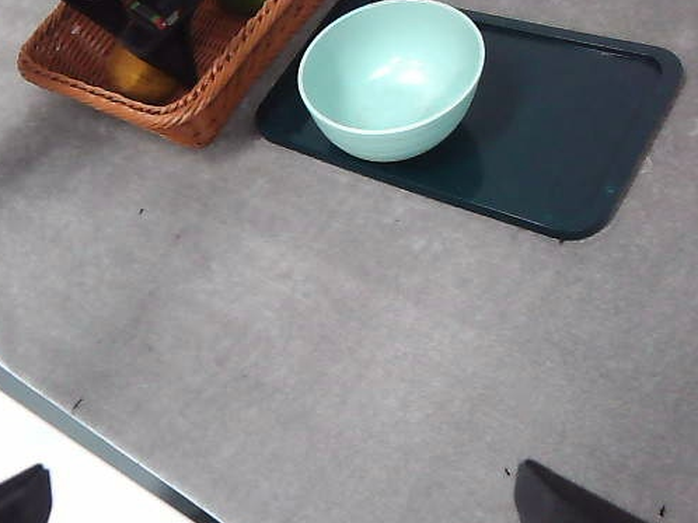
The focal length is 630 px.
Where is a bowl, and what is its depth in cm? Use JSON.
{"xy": [388, 76], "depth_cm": 46.6}
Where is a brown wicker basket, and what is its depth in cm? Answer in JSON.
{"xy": [65, 55], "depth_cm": 53.4}
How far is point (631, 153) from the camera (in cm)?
40.0
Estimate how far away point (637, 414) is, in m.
0.336
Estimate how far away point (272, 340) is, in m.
0.409
